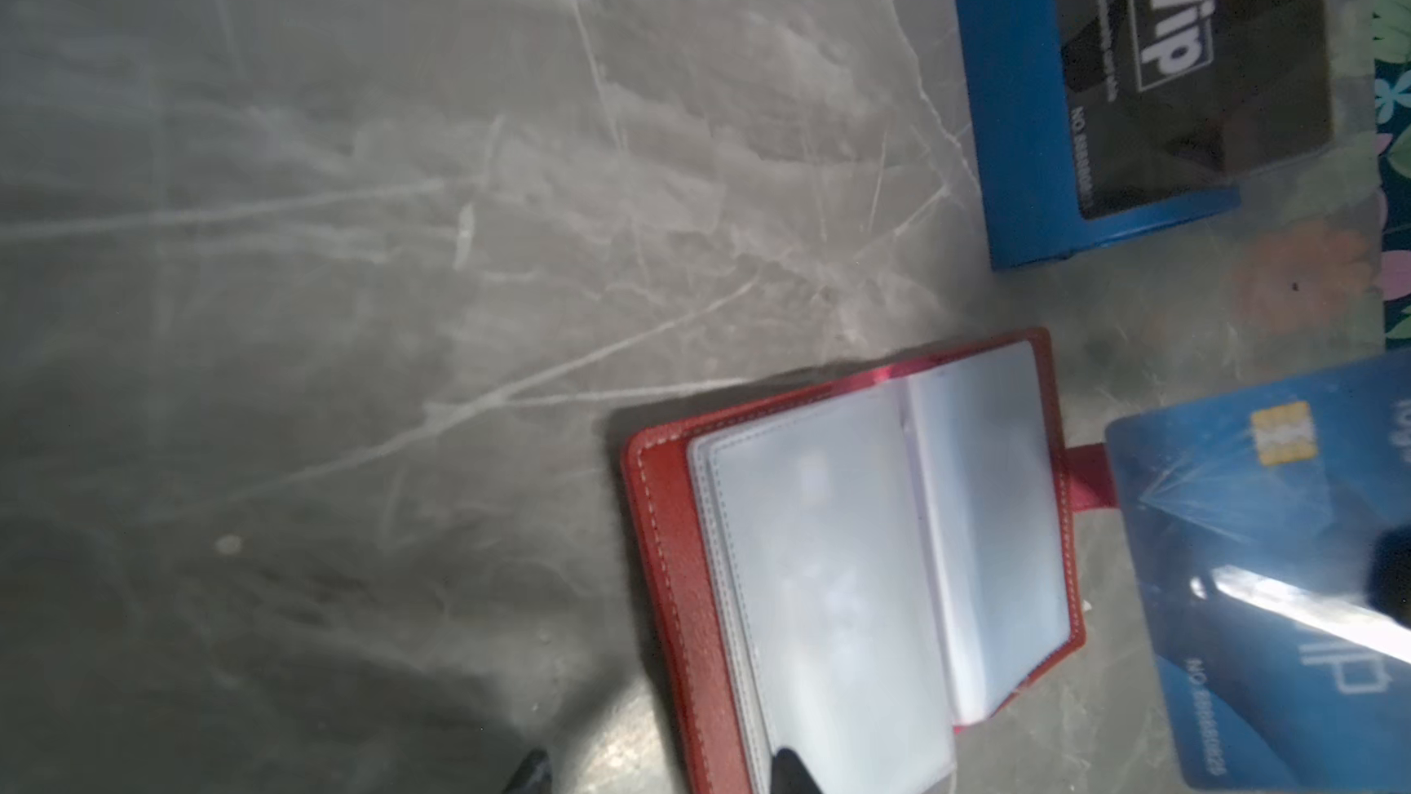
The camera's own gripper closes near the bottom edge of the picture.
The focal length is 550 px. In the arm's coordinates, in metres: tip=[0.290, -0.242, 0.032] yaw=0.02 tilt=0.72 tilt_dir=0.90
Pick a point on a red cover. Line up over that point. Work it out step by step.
Red cover: at (656, 466)
Where the gripper would land: (625, 732)
Error right in the picture ≈ 0.003 m
Error up in the picture ≈ 0.051 m
Picture right, in the arm's axes = (cos(yaw), sin(yaw)) = (cos(0.02), sin(0.02)) = (1.000, 0.020)
Picture up, in the arm's axes = (-sin(yaw), cos(yaw)) = (-0.020, 1.000)
Move = error right · picture right + error up · picture up = 0.003 · (1.000, 0.020) + 0.051 · (-0.020, 1.000) = (0.002, 0.051) m
New position = tip + move = (0.290, -0.242) + (0.002, 0.051) = (0.292, -0.191) m
Distance to move = √(0.002² + 0.051²) = 0.051 m
Lined up already (within 0.02 m)? 0.051 ≥ 0.02, so no
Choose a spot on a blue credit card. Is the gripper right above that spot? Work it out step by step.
Blue credit card: at (1270, 479)
Where the gripper would land: (625, 732)
Error right in the picture ≈ 0.138 m
Error up in the picture ≈ 0.049 m
Picture right, in the arm's axes = (cos(yaw), sin(yaw)) = (cos(0.02), sin(0.02)) = (1.000, 0.020)
Picture up, in the arm's axes = (-sin(yaw), cos(yaw)) = (-0.020, 1.000)
Move = error right · picture right + error up · picture up = 0.138 · (1.000, 0.020) + 0.049 · (-0.020, 1.000) = (0.137, 0.052) m
New position = tip + move = (0.290, -0.242) + (0.137, 0.052) = (0.427, -0.190) m
Distance to move = √(0.137² + 0.052²) = 0.147 m
Lined up (within 0.02 m)? 0.147 ≥ 0.02, so no
